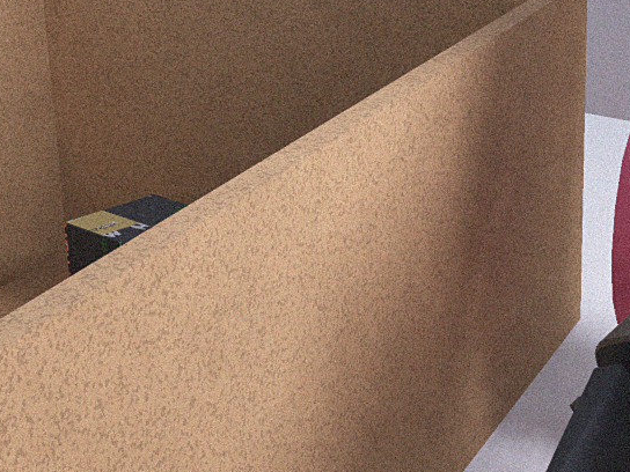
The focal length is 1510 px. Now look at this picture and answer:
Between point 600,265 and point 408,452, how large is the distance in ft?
1.271

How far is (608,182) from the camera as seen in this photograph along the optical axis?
1.227 meters

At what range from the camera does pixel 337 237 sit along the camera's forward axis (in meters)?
0.606

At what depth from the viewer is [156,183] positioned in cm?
106.2

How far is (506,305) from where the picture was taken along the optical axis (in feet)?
2.693

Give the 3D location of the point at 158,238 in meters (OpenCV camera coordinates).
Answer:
(-0.051, 0.001, 0.491)

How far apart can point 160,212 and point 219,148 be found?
7.5 cm

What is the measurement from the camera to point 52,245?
1.099 metres

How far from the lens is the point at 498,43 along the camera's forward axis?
758 mm

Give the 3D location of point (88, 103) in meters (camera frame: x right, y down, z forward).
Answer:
(-0.160, -0.094, 1.065)

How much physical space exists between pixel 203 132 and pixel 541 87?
28.3 cm

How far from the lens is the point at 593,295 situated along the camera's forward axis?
100.2 centimetres

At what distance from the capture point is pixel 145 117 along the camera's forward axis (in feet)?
3.438

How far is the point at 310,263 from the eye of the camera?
586 mm

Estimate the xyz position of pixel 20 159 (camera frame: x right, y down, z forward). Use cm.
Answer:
(-20.5, -5.4, 105.2)
